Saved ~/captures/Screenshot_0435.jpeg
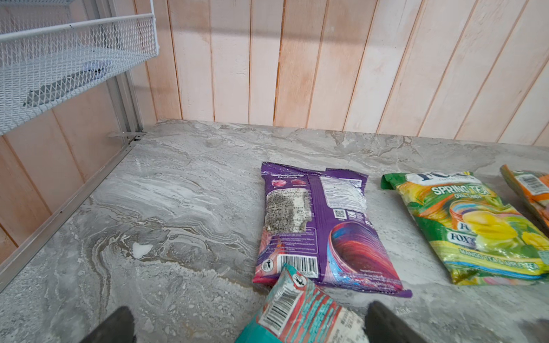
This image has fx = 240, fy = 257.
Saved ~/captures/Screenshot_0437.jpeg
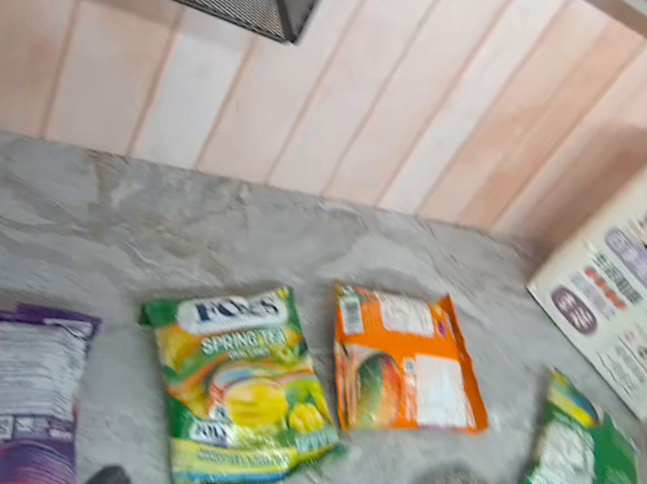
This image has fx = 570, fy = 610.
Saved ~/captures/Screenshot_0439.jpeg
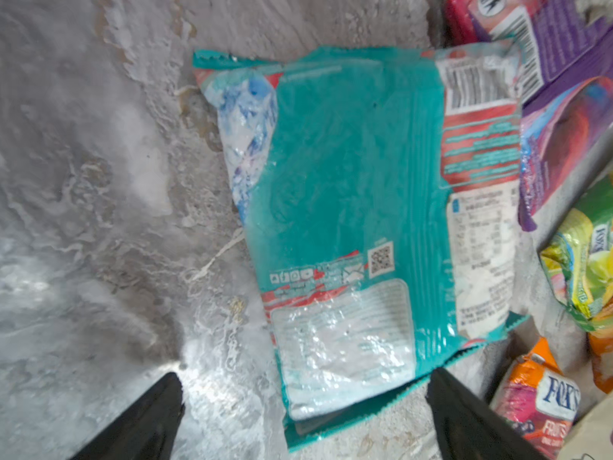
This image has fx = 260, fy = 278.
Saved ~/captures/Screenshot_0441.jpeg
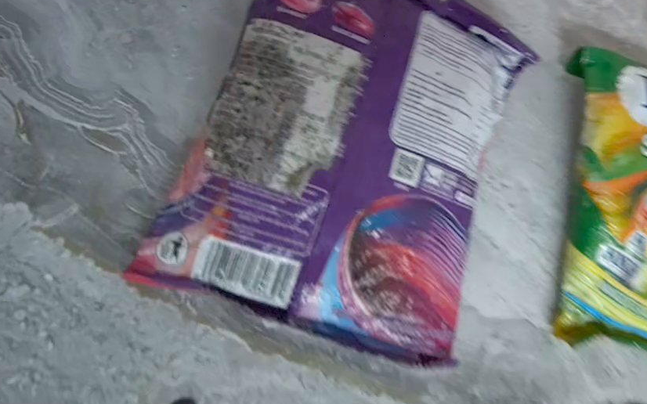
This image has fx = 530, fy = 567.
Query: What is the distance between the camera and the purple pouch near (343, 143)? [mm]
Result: 211 mm
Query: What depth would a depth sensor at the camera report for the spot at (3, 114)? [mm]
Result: 224 mm
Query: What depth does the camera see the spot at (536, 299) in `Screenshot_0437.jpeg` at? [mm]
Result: 738 mm
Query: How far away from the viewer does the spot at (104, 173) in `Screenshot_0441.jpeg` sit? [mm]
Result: 229 mm
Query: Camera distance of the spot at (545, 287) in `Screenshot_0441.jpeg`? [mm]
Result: 257 mm
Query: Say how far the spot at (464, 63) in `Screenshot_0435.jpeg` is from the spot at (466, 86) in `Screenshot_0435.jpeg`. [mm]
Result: 39 mm
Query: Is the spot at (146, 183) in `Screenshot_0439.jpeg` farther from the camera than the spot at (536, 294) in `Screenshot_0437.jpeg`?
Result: no
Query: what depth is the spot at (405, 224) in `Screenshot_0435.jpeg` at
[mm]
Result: 300 mm
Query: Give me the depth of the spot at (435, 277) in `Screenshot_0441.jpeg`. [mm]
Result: 222 mm
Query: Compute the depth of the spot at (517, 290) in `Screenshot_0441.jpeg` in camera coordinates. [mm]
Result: 255 mm
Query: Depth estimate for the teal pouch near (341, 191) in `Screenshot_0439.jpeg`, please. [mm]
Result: 89 mm
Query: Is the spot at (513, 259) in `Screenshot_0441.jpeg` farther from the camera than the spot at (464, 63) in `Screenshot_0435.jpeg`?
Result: no
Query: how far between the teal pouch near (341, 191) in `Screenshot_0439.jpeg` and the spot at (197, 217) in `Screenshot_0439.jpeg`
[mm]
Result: 53 mm
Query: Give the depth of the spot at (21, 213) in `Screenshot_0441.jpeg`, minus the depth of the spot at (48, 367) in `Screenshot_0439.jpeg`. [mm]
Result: 140 mm
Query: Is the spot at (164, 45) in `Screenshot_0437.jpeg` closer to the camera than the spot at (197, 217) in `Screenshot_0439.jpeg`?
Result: no
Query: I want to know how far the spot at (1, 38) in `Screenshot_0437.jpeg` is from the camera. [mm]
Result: 468 mm
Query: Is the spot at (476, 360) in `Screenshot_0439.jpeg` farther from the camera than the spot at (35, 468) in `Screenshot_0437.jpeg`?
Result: no
